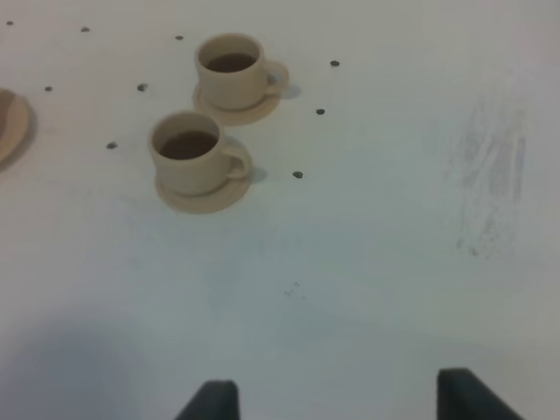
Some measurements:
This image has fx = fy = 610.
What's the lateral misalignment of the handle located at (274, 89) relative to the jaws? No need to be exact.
Left 3cm
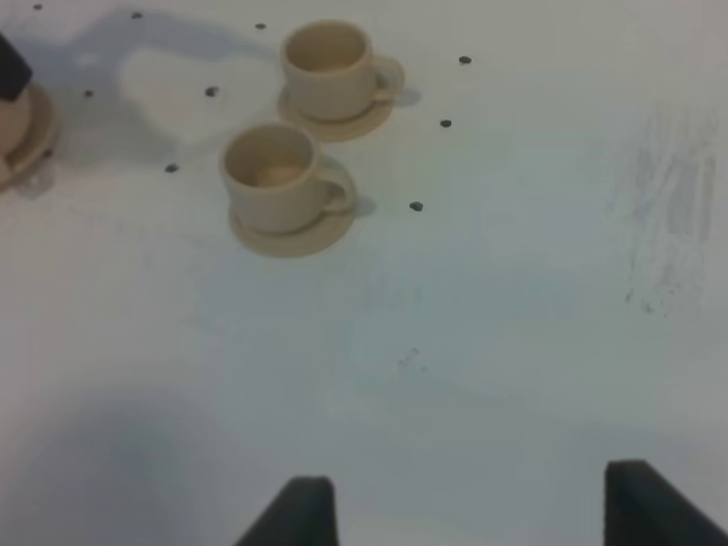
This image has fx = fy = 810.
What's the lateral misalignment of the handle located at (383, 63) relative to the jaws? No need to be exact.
Left 3cm
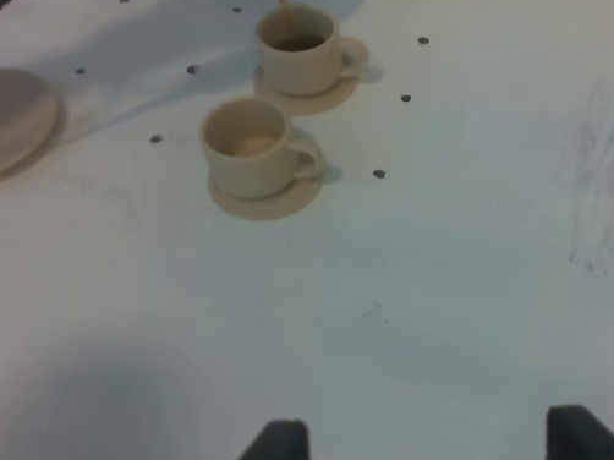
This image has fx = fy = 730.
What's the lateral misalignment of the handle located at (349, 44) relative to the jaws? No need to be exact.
Left 3cm
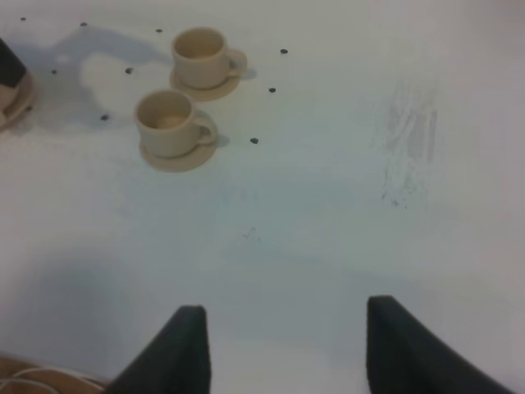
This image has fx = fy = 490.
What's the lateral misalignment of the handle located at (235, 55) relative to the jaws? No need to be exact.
Left 3cm
